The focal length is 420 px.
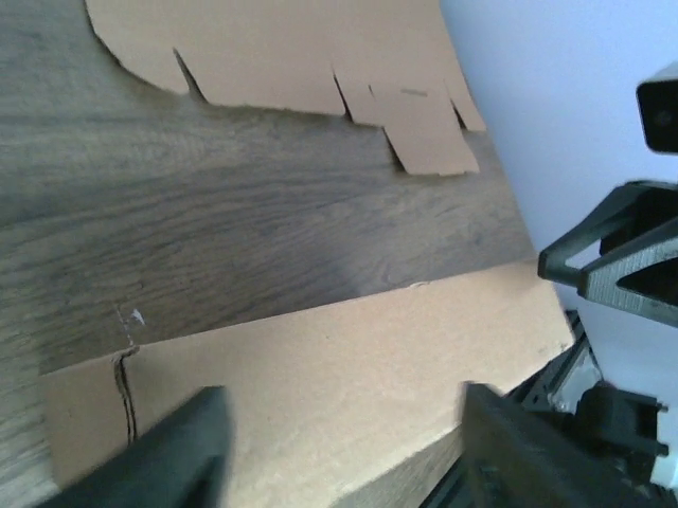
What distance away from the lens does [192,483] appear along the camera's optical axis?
0.247ft

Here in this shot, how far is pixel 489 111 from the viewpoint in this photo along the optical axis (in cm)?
72.6

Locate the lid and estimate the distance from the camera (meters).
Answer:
(318, 381), 0.135 meters

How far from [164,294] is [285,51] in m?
0.284

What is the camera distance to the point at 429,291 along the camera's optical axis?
0.609 ft

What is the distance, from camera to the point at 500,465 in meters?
0.073

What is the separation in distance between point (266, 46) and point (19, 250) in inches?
11.45

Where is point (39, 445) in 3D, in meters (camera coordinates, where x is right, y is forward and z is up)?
(-0.168, 0.227, -0.104)

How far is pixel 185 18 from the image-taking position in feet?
1.177

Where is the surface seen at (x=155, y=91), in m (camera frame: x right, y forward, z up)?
(-0.149, 0.325, 0.131)

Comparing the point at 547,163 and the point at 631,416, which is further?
the point at 547,163

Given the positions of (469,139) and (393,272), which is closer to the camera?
(393,272)

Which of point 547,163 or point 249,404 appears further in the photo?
point 547,163

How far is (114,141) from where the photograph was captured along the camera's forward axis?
0.295m

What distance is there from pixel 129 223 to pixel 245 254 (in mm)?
89

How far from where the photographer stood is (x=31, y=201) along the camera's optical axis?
25.3 cm

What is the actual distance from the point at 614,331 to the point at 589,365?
0.236ft

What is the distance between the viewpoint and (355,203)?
43.9cm
